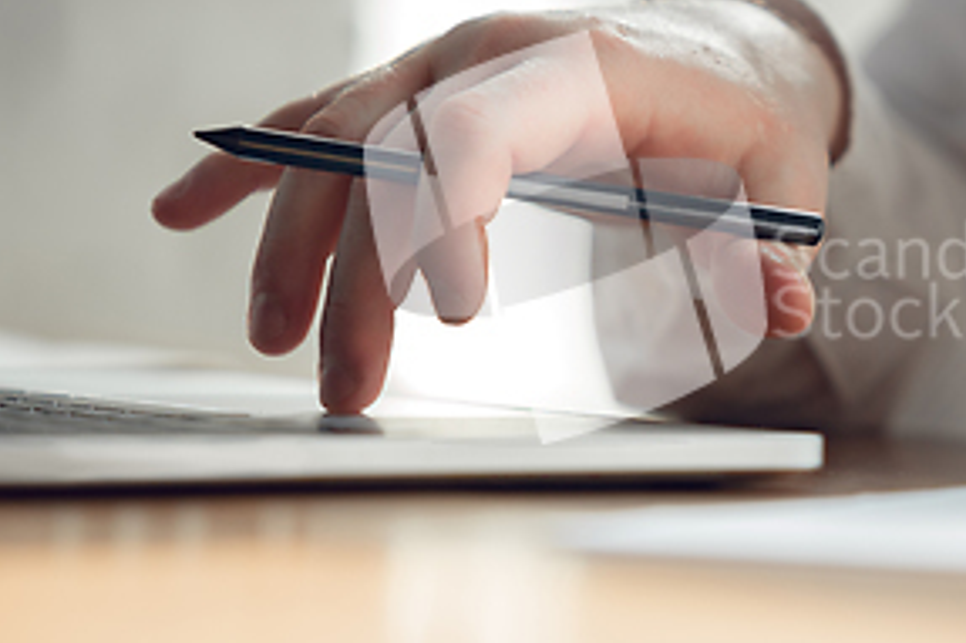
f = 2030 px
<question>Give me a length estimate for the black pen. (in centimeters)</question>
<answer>14.0 centimetres.</answer>
